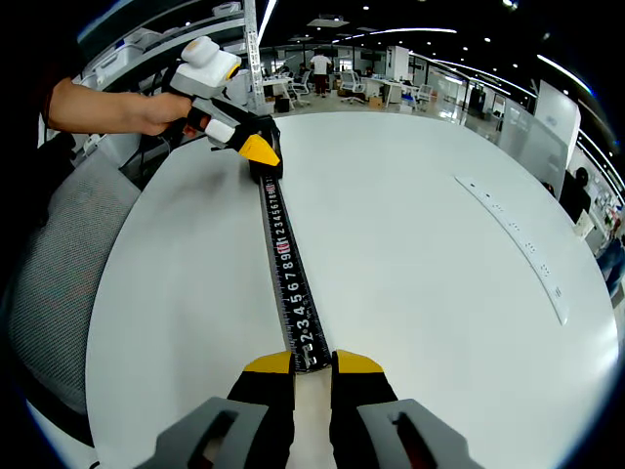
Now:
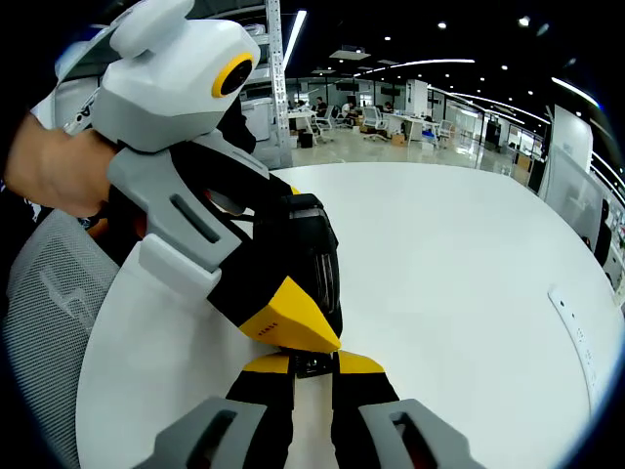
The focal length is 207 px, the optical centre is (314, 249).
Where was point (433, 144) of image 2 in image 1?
[412, 106]
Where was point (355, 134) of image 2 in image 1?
[333, 97]
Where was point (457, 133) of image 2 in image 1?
[439, 98]
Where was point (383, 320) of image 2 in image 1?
[310, 173]
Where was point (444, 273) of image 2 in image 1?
[356, 159]
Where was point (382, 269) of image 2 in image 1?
[314, 157]
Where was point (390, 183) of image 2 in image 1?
[336, 123]
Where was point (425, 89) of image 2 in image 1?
[406, 55]
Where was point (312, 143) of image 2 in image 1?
[288, 107]
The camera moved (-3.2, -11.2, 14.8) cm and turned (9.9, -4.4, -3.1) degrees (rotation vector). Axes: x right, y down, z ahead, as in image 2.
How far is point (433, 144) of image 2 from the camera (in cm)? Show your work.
In image 1: (412, 106)
Lens distortion: too large to triangulate
Estimated depth ~ 366.5 cm
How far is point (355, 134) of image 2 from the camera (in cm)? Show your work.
In image 1: (333, 97)
Lens distortion: too large to triangulate
Estimated depth ~ 424.8 cm
